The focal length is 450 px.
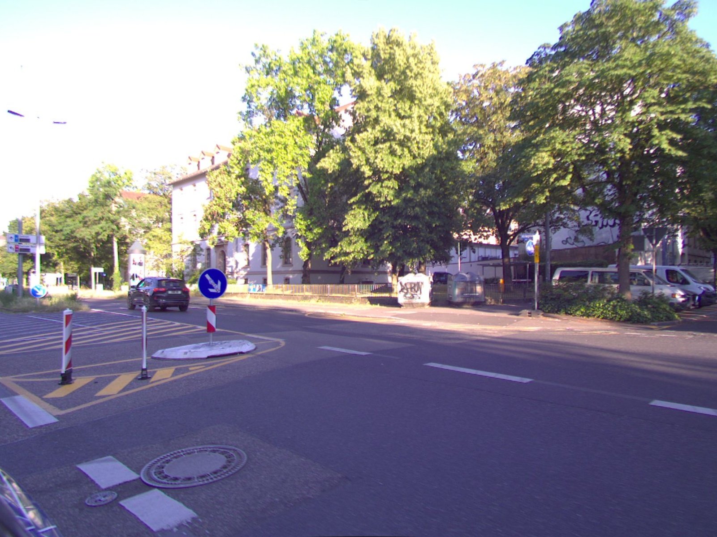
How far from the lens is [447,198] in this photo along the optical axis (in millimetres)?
26843

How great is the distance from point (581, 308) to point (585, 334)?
369cm

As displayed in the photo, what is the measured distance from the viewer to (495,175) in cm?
2347

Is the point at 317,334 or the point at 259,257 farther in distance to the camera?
the point at 259,257

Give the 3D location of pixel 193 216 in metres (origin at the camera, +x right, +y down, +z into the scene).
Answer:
(-19.83, -6.13, 54.07)

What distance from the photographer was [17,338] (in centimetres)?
1315

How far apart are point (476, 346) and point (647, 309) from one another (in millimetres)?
8842

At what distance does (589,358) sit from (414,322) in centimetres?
962

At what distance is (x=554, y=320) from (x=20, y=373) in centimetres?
1572

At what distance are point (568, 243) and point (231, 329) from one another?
35069 millimetres

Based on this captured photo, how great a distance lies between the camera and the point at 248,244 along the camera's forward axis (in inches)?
1516

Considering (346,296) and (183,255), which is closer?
(346,296)

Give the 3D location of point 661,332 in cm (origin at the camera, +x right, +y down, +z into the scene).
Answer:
(928, 192, 1356)

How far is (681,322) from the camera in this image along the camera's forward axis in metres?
15.4

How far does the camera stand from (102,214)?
44898mm

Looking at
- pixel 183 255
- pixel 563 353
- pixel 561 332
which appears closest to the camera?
pixel 563 353

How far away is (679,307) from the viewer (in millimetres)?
16427

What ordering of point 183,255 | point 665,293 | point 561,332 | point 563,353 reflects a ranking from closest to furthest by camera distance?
point 563,353 → point 561,332 → point 665,293 → point 183,255

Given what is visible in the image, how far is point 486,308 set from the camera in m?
22.5

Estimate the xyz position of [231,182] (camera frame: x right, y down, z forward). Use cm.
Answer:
(-910, -605, 3231)

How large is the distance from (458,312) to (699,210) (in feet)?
56.2

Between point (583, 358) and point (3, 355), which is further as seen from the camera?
point (3, 355)

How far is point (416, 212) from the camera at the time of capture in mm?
23436
